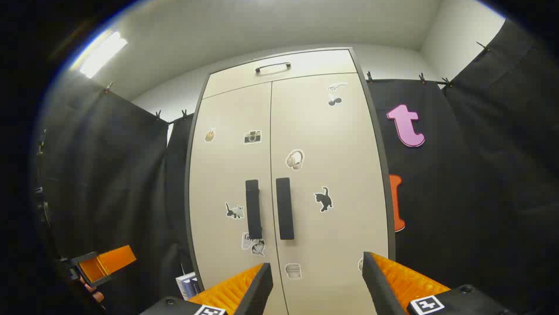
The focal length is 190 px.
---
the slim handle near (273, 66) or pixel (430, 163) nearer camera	the slim handle near (273, 66)
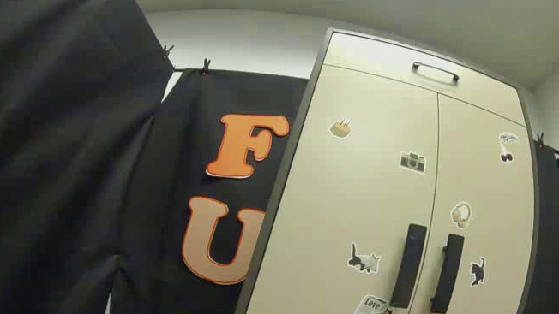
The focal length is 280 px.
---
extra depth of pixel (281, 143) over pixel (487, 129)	0.589 metres
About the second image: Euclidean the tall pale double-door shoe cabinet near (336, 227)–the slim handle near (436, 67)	0.474 metres
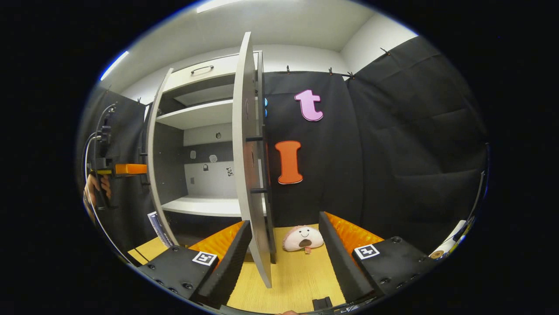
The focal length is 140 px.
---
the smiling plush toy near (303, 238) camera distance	0.399 metres
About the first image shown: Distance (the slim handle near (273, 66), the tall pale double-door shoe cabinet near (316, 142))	0.360 metres
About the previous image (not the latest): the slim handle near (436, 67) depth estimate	0.534 metres
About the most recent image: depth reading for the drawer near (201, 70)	0.281 metres
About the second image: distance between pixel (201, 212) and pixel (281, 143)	0.416 metres
